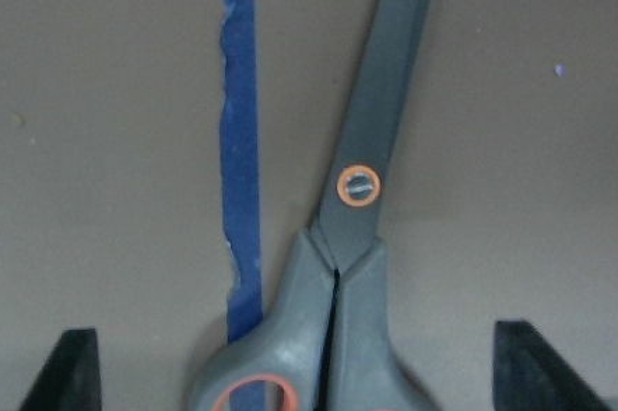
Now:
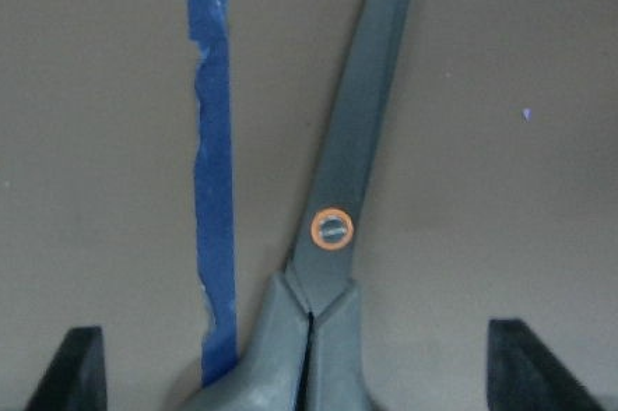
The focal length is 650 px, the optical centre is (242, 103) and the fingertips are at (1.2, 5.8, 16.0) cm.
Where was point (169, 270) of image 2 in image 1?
[194, 226]
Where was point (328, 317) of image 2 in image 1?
[353, 274]
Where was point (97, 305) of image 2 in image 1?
[121, 261]
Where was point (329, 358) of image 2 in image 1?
[354, 315]
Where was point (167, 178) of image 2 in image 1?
[192, 134]
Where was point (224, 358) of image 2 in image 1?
[249, 315]
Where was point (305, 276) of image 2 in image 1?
[331, 232]
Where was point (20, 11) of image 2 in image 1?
out of view
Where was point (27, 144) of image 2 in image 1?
[52, 100]
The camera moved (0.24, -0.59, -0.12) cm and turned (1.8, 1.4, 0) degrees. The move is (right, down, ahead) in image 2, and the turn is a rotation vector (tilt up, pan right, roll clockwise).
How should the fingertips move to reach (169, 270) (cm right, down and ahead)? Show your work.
In image 1: (194, 226)
Lens distortion: small
With the camera's turn undone = (194, 226) rotated by (-1.8, -1.4, 0) degrees = (178, 248)
Shift in y = 248 - 270 = -22 px
Pixels from centre = 248 - 103 = 145 px
Depth = (focal length · move down - pixels from centre · move ahead) / shift = (650 · (-0.59) - 145 · (-0.12)) / (-22) = (-383.5 - (-17.4)) / (-22) = -366.1 / (-22) = 16.6 cm
Right of the camera = (x - centre x) · depth / focal length = (169 - 242) · 16.6 / 650 = -1.9 cm
Down from the camera = (y - centre y) · depth / focal length = (270 - 103) · 16.6 / 650 = 4.3 cm
From the fingertips = (right, down, depth) - fingertips = (-1.9, 4.3, 16.6) - (1.2, 5.8, 16.0) = (-3.1, -1.5, 0.6) cm
Between the fingers? maybe
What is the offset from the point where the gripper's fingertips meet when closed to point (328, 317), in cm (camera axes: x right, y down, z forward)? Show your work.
In image 1: (353, 274)
Lens distortion: small
With the camera's turn undone = (353, 274) rotated by (-1.8, -1.4, 0) degrees = (338, 295)
Shift in y = 295 - 317 = -22 px
Pixels from centre = 295 - 103 = 192 px
Depth = (focal length · move down - pixels from centre · move ahead) / shift = (650 · (-0.59) - 192 · (-0.12)) / (-22) = (-383.5 - (-23.04)) / (-22) = -360.46 / (-22) = 16.4 cm
Right of the camera = (x - centre x) · depth / focal length = (328 - 242) · 16.4 / 650 = 2.2 cm
Down from the camera = (y - centre y) · depth / focal length = (317 - 103) · 16.4 / 650 = 5.4 cm
From the fingertips = (right, down, depth) - fingertips = (2.2, 5.4, 16.4) - (1.2, 5.8, 16.0) = (1.0, -0.4, 0.4) cm
Between the fingers? yes
